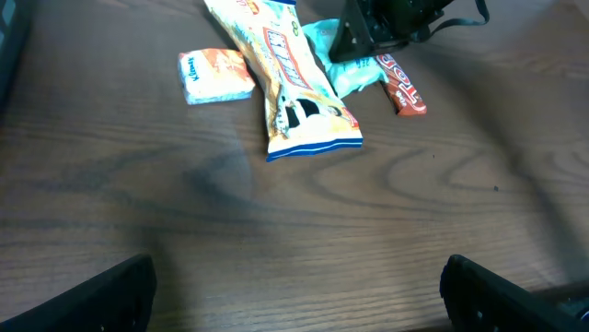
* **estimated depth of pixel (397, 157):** 377 millimetres.
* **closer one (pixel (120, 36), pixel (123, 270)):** Pixel (123, 270).
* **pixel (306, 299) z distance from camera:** 271 millimetres.
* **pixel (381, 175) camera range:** 357 millimetres.
